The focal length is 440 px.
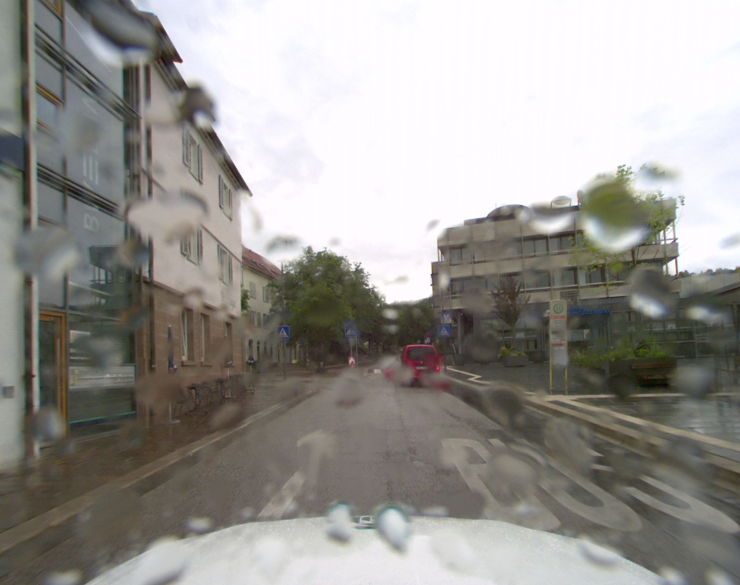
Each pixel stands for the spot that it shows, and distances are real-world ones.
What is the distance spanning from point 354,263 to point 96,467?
50.9 meters

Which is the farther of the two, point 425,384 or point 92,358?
point 425,384

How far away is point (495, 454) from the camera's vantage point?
20.4 feet

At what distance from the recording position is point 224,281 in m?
16.8

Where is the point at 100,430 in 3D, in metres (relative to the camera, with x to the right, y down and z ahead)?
(-5.90, 2.96, 9.21)

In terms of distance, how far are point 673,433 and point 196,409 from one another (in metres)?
10.3

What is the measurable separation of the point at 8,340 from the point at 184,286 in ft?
21.5

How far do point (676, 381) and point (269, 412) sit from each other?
502 inches

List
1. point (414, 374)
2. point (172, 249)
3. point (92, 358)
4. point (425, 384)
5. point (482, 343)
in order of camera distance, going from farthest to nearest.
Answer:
1. point (482, 343)
2. point (425, 384)
3. point (414, 374)
4. point (172, 249)
5. point (92, 358)

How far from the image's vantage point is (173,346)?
997cm

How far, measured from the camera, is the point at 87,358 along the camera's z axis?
318 inches

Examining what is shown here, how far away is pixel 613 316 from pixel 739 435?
119ft

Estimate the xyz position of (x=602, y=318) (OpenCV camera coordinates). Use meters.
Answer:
(20.72, 2.39, 39.46)

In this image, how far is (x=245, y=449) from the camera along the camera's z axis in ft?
22.1

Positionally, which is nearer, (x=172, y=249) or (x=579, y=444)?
(x=579, y=444)

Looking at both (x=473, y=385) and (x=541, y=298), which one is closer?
(x=473, y=385)

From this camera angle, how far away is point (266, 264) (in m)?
59.0

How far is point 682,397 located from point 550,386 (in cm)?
373

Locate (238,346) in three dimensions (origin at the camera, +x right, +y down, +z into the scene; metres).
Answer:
(-5.28, 2.18, 17.35)

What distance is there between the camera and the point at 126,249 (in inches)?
393

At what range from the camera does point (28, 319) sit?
6.05m

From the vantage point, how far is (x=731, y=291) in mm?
12391

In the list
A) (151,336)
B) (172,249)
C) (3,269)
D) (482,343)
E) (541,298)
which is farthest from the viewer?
(541,298)
